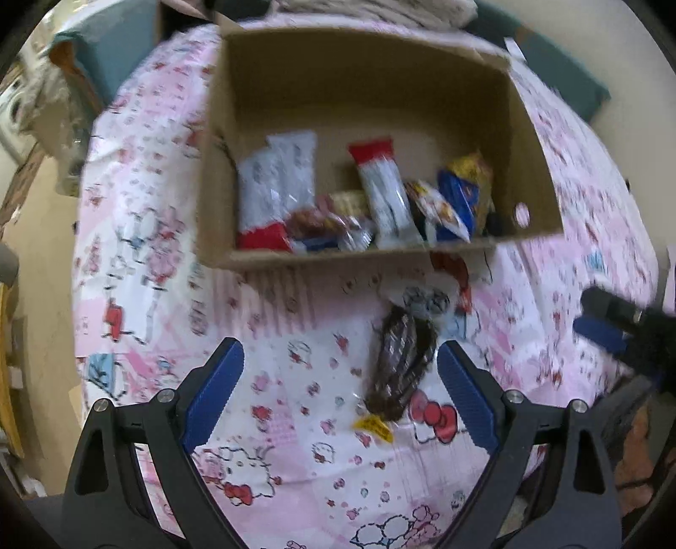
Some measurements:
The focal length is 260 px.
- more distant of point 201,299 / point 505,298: point 505,298
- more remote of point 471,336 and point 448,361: point 471,336
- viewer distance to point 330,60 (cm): 17.6
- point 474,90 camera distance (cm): 21.1
